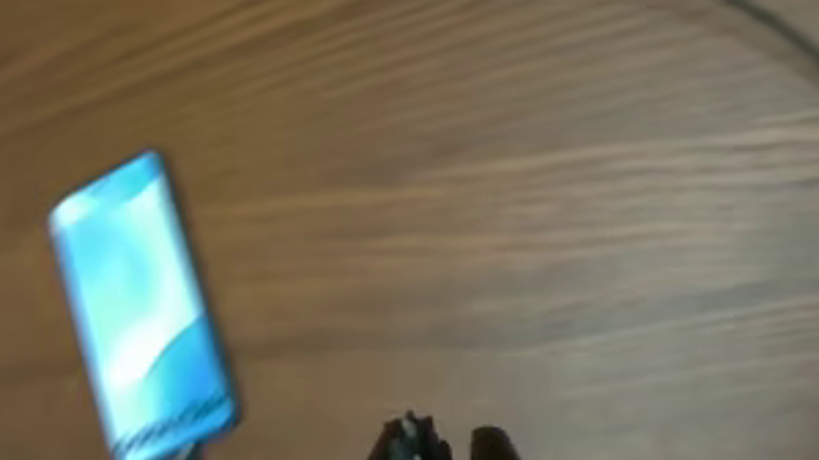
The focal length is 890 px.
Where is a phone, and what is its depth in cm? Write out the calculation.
Pixel: (152, 351)
Edge pixels: (98, 179), (181, 451)
Size in the image = √((181 - 98)² + (451 - 179)²) = 284 px
True size ≈ 15.7 cm
Depth = focal length · true size / size in the image = 890 · 15.7 / 284 = 49.2 cm
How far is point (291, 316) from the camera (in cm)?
45.4
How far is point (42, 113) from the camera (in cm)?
53.2
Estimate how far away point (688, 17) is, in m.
0.424
